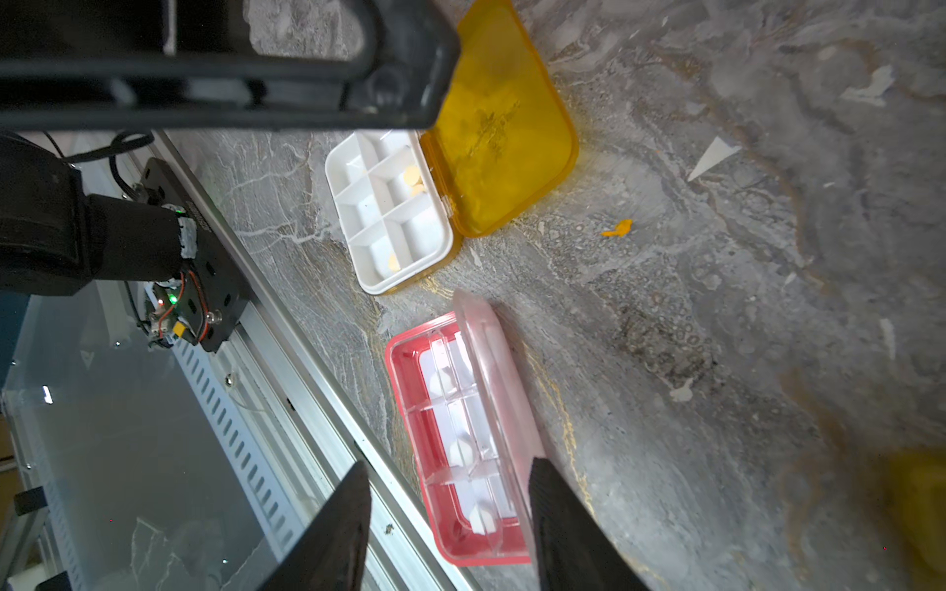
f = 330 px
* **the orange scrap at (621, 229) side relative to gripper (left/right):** right
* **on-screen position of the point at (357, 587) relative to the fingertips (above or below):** below
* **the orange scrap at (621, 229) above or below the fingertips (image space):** above
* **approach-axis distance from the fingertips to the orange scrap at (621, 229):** 9 centimetres
